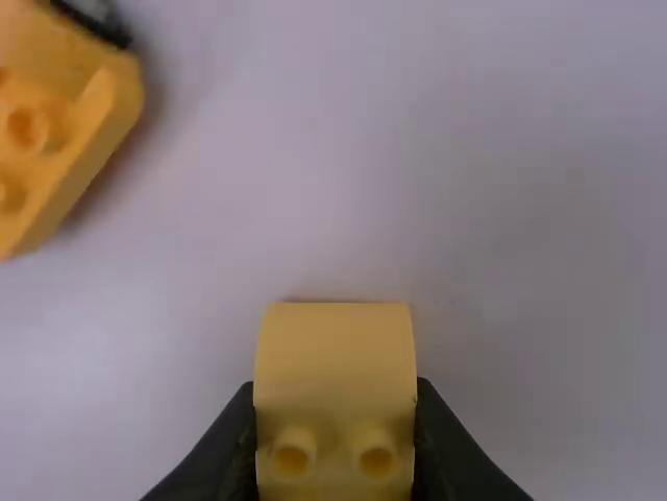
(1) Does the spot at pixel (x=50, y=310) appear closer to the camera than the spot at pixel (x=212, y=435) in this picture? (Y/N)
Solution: N.
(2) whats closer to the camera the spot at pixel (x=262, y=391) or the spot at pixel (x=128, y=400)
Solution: The spot at pixel (x=262, y=391).
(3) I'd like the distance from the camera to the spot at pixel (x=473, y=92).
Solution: 80 millimeters.
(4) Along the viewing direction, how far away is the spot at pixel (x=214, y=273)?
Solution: 97 millimeters.
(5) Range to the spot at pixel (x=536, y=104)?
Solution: 79 millimeters.
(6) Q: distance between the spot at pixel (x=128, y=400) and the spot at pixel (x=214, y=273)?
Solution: 45 millimeters.
